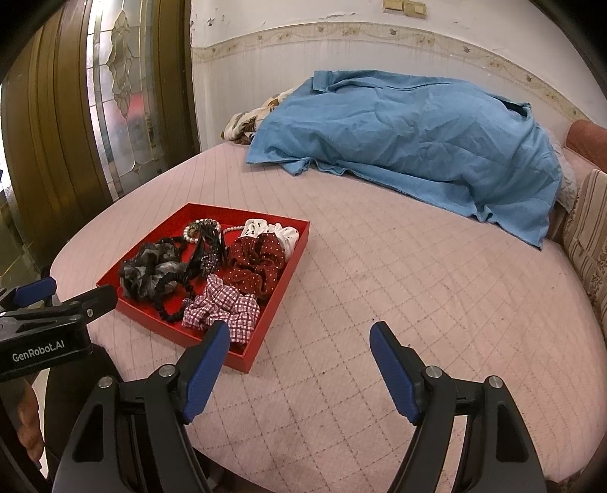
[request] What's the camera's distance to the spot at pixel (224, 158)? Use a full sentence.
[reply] The spot at pixel (224, 158) has a depth from the camera of 69.7 centimeters.
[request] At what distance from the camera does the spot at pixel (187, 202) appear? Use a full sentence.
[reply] In camera coordinates, the spot at pixel (187, 202) has a depth of 48.1 centimeters.
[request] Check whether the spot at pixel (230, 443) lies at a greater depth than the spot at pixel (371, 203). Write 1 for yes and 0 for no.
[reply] 0
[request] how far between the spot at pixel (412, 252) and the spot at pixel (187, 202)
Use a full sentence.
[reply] The distance separating the spot at pixel (412, 252) and the spot at pixel (187, 202) is roughly 48.1 centimeters.
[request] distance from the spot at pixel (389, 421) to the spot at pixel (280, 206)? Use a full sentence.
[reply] The distance from the spot at pixel (389, 421) to the spot at pixel (280, 206) is 40.8 centimeters.
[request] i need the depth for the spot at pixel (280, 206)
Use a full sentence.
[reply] In camera coordinates, the spot at pixel (280, 206) has a depth of 45.8 centimeters.
